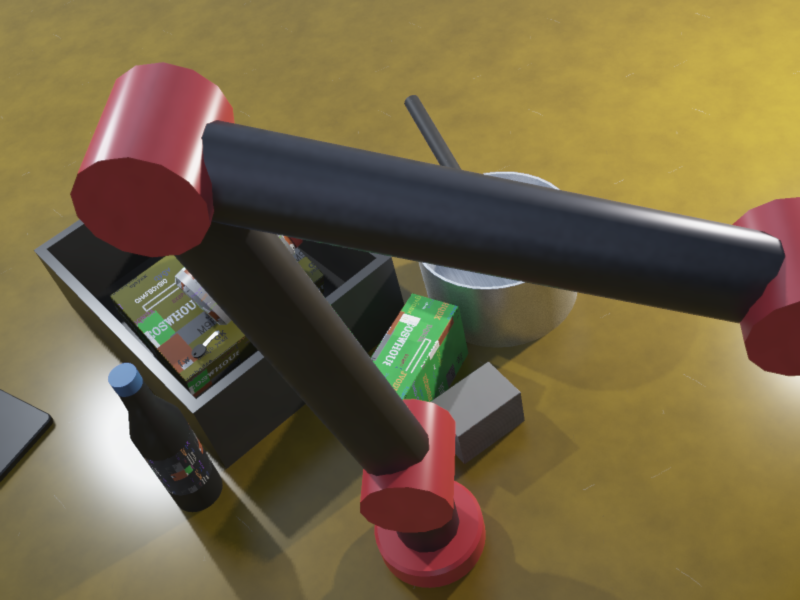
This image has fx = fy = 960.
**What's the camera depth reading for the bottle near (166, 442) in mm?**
1015 mm

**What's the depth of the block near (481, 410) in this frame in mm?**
1069 mm

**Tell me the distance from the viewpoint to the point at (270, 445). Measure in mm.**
1160 mm

